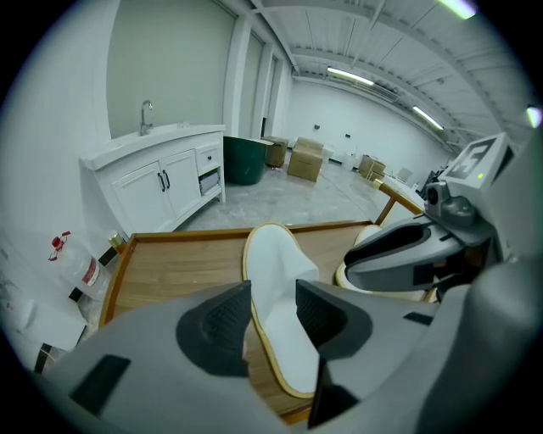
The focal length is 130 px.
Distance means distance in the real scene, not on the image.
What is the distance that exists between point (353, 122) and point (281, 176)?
3.284 meters

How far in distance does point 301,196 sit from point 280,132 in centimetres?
284.5

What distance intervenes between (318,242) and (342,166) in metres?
4.377

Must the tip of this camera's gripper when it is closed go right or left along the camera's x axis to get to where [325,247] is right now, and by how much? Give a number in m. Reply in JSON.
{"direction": "right", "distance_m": 0.107}

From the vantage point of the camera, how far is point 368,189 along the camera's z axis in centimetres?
261.6

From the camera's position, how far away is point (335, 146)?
3575 millimetres

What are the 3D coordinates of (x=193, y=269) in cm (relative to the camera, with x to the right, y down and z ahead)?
(-12.1, 8.0, 17.1)

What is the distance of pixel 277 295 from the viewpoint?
0.529ft

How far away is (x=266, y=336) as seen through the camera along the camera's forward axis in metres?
0.119

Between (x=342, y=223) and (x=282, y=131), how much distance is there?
14.849 feet

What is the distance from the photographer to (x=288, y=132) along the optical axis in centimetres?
377.7

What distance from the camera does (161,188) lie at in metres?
0.614

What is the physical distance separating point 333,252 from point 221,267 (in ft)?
0.717

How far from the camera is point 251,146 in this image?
128.8 centimetres

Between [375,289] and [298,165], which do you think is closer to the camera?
[375,289]

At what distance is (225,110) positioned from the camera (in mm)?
1490

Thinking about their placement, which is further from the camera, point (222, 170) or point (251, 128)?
point (251, 128)

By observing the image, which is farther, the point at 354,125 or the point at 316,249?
the point at 354,125

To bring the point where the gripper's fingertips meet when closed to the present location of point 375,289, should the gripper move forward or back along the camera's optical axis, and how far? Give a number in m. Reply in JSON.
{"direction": "back", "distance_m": 0.023}

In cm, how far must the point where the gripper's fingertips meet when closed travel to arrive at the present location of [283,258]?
9.2

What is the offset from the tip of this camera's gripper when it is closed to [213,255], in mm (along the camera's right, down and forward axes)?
(-105, 10, 87)

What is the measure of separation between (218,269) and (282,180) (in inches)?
80.00

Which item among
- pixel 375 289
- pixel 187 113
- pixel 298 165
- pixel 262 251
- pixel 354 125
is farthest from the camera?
pixel 354 125

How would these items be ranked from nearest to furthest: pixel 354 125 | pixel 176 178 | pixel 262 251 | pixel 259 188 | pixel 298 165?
pixel 262 251
pixel 176 178
pixel 259 188
pixel 298 165
pixel 354 125

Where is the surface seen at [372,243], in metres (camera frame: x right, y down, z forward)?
(0.110, 0.028, 0.116)

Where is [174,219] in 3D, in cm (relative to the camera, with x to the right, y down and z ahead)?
(-69.1, 1.0, 77.9)

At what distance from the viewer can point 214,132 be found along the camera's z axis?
850 millimetres
